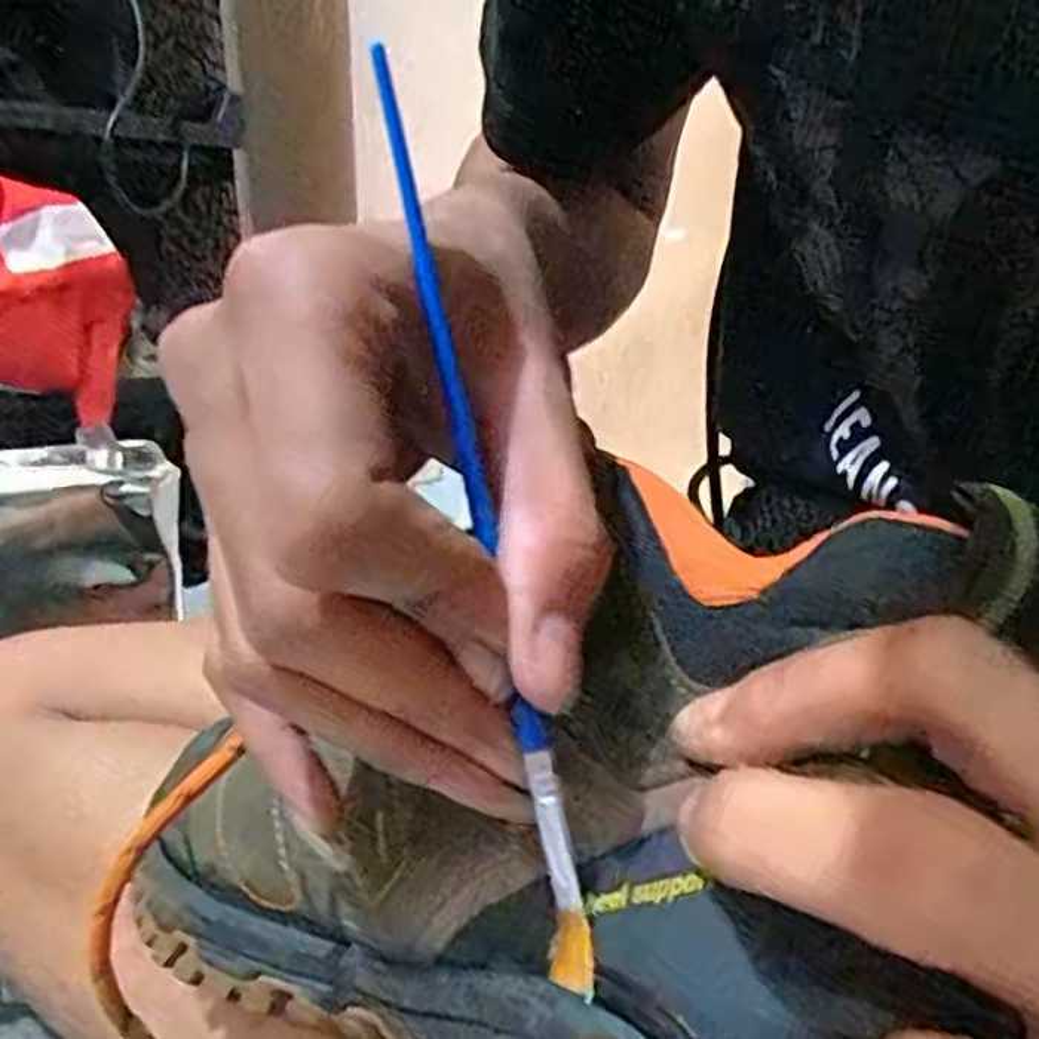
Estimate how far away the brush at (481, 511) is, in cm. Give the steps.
Opposite edges: (385, 47), (571, 992)
Real size parallel to the image plane: about 16.8 cm
Size in pixels = sqrt((571 - 385)^2 + (992 - 47)^2) = 963 px
Focal length: about 930 px
Depth = focal length * real size / size in pixels = 930 * 16.8 / 963 = 16.2 cm
